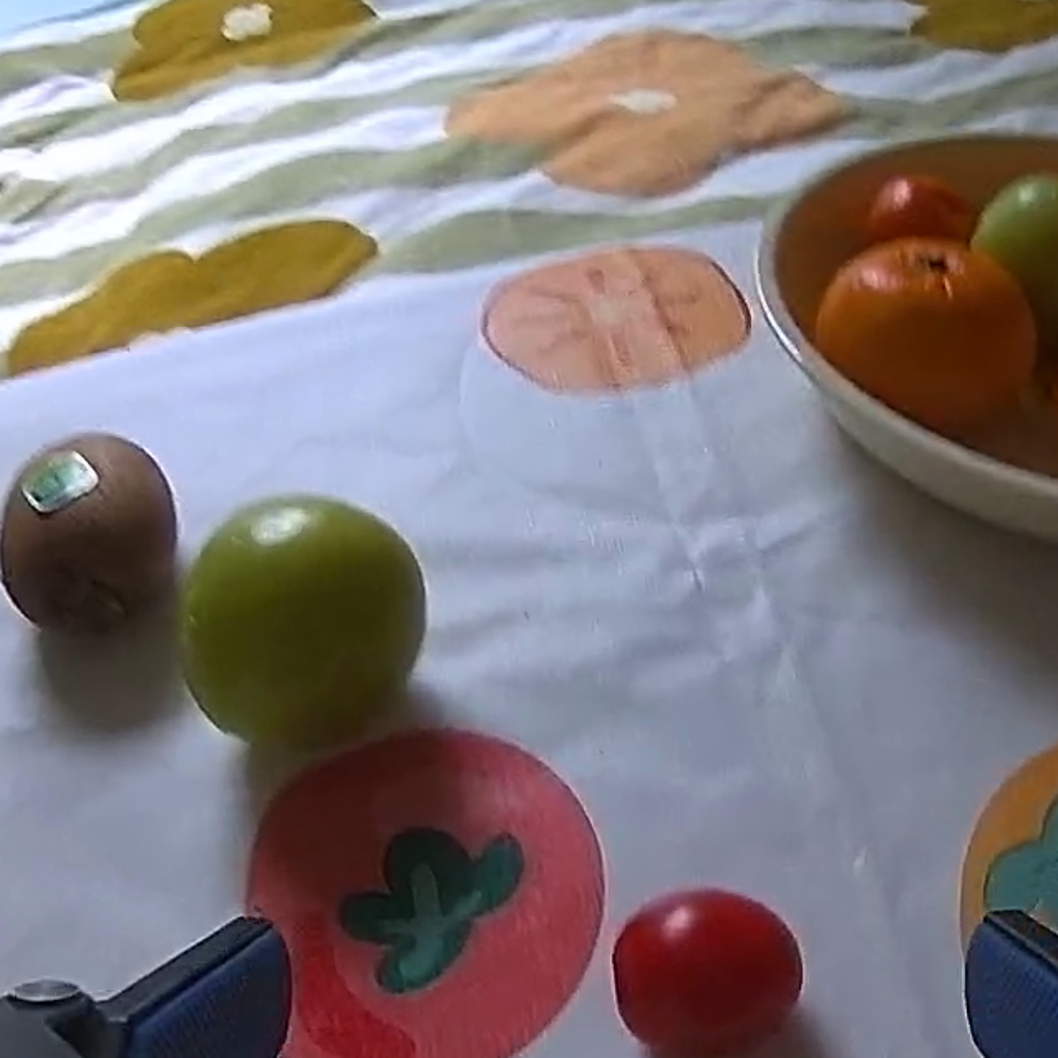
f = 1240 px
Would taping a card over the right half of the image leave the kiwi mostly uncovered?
Yes.
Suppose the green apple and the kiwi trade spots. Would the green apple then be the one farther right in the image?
No.
